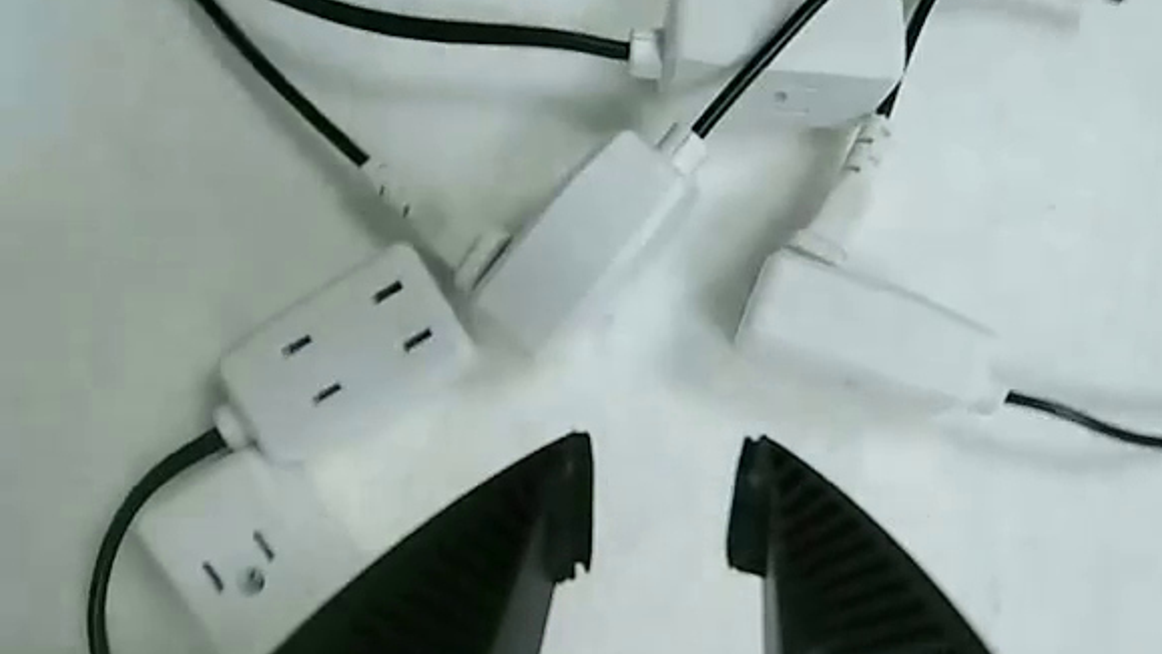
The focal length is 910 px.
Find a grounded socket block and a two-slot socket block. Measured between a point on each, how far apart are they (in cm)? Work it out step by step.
Grounded socket block: pixel (233, 570), depth ≈ 18.7 cm
Two-slot socket block: pixel (342, 364), depth ≈ 20.5 cm
Gap in the image plane ≈ 4.5 cm
Depth gap = 20.5 - 18.7 = 1.8 cm
Straight-line distance = sqrt(gap in the image plane^2 + depth gap^2) = sqrt(4.5^2 + 1.8^2) = 4.8 cm
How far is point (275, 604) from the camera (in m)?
0.18
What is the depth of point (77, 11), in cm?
20.8
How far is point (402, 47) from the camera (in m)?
0.21
